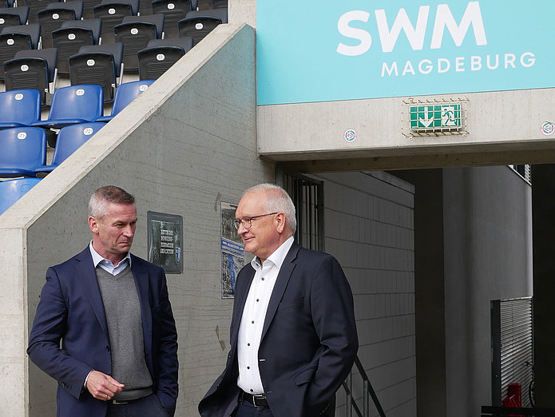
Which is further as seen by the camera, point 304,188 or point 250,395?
point 304,188

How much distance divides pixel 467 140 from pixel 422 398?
6565 mm

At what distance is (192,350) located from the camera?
5199 mm

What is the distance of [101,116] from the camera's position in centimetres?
667

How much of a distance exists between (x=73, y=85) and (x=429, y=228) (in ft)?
19.8

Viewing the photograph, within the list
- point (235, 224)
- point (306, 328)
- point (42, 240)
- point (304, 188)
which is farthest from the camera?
point (304, 188)

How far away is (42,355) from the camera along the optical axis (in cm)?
298

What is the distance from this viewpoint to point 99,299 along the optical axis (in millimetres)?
3072

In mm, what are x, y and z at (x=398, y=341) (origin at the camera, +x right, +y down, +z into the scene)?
(1576, 1726, 10859)

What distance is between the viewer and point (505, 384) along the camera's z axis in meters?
17.4

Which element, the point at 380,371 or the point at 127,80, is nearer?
the point at 127,80

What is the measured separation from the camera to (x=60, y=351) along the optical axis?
9.82ft

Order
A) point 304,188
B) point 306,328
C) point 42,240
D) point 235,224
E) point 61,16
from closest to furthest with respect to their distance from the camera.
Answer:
point 306,328
point 42,240
point 235,224
point 304,188
point 61,16

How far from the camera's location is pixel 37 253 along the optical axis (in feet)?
11.8

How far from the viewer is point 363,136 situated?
20.7 ft

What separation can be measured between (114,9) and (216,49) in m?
4.06

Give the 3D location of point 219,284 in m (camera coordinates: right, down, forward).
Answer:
(-0.39, 0.52, 5.66)

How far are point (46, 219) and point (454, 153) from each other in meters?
4.13

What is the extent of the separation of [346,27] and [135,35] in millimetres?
2746

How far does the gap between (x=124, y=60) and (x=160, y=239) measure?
3785 mm

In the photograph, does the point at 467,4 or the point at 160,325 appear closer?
the point at 160,325

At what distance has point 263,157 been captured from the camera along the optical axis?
21.6 feet

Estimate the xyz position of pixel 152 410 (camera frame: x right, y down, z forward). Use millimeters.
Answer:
(-472, 760, 3152)
